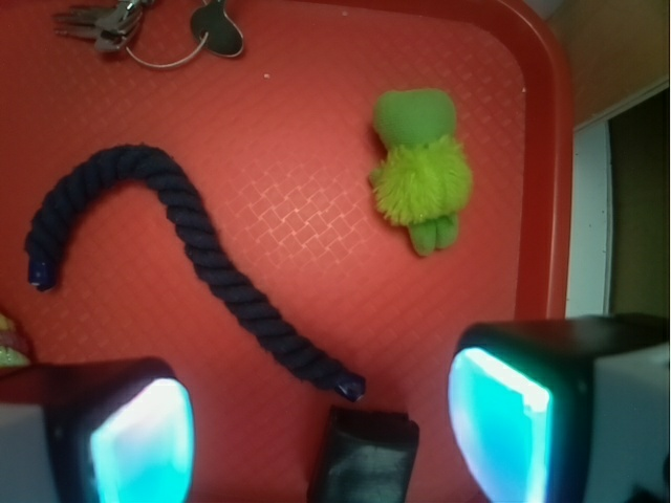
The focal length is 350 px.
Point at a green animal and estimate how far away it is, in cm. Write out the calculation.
Pixel: (423, 182)
Edge pixels: (398, 91), (439, 248)
Span in the image = √((439 − 398)² + (248 − 91)²) = 162 px
Actual span ≈ 7.5 cm
Depth = focal length × actual span / span in the image = 350 × 7.5 / 162 = 16.2 cm
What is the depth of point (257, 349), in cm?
17.3
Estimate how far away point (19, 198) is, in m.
0.17
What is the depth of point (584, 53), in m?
0.16
